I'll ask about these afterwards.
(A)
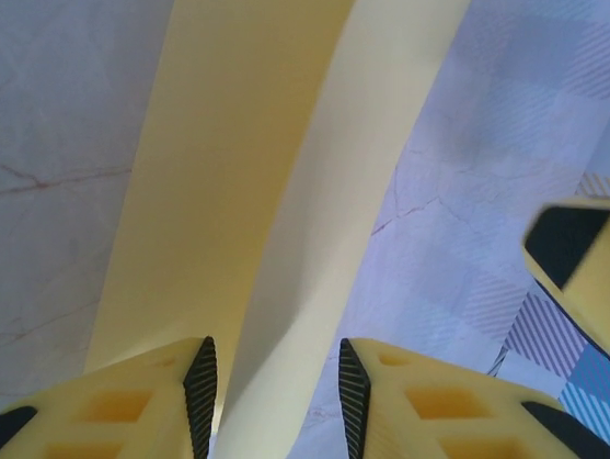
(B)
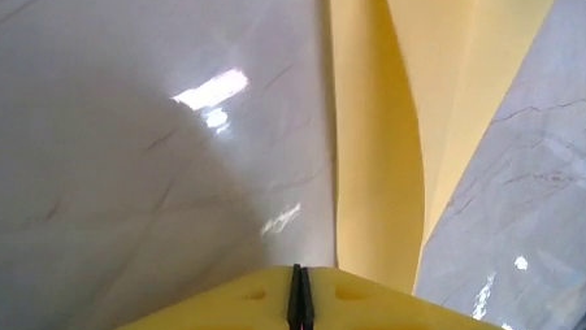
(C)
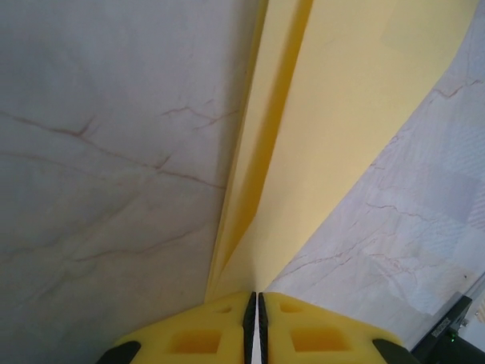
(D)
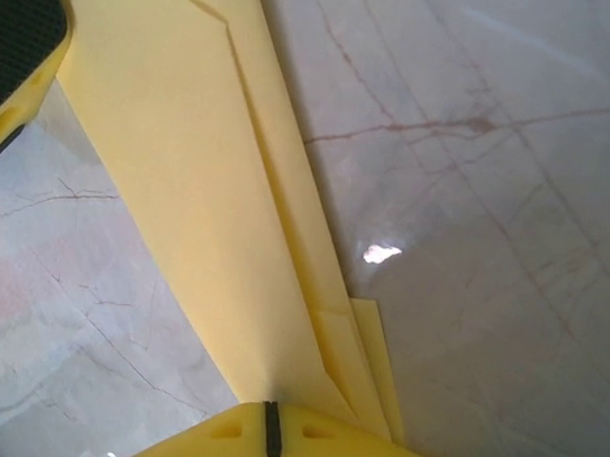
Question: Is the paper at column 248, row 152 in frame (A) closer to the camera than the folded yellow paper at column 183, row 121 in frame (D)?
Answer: Nope.

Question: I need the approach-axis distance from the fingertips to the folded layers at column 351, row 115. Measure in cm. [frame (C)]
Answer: 2.6

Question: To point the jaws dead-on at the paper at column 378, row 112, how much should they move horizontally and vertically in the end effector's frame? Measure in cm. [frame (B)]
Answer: right: 1.5 / up: 2.7

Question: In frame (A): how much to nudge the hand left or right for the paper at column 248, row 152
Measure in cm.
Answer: left: 0.7

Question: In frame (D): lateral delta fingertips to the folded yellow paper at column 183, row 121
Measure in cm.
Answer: left: 1.5

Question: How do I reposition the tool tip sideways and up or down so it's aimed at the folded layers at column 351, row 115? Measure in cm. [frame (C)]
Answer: right: 2.9 / up: 5.1

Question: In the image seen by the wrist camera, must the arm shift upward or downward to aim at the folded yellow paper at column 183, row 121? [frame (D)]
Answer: up

